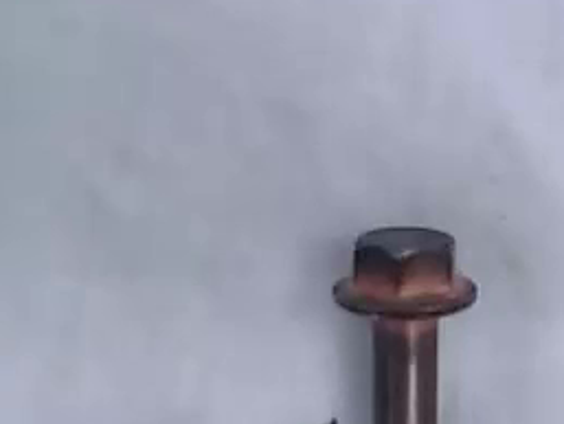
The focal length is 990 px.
### Distance from camera to pixel [312, 137]: does it exceed 11 cm? (Y/N)
Y.

### Quick one: depth of pixel [3, 99]? Reply in plain English.
That's 16.2 cm.

### How far is pixel [205, 9] from pixel [448, 385]? Reply in plain English.
Around 7.1 cm.

### Check: pixel [205, 9] nearer than 9 cm to camera? (Y/N)
N.

